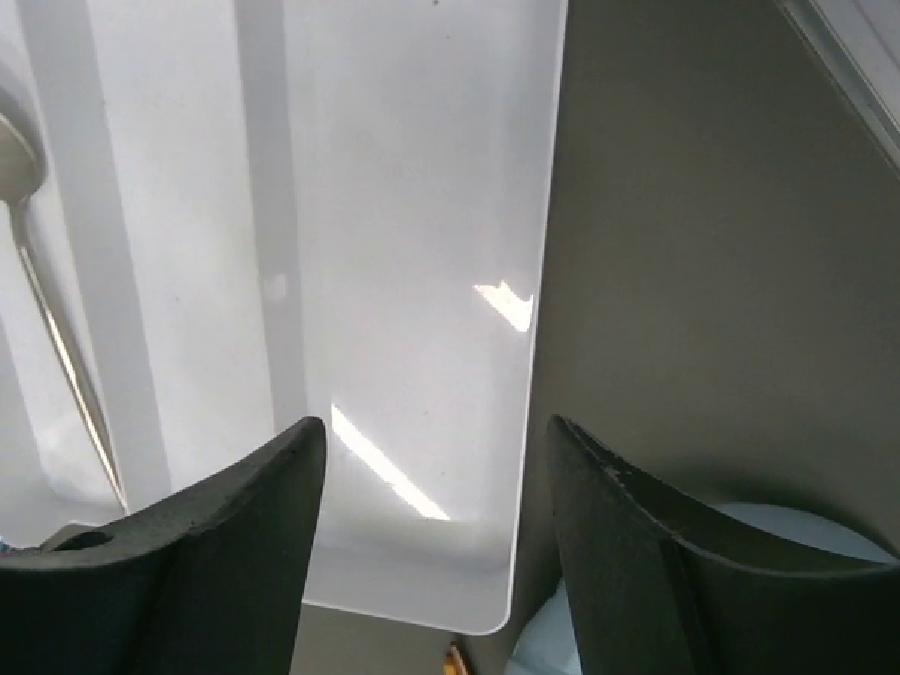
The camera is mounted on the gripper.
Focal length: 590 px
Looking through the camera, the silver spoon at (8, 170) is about 24.3 centimeters away.
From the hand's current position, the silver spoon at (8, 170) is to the left.
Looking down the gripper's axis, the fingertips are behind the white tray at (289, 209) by 11.6 centimeters.
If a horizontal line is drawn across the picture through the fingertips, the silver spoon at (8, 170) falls above it.
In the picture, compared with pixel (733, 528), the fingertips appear higher.
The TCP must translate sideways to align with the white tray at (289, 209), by 6.1 centimeters to the left.
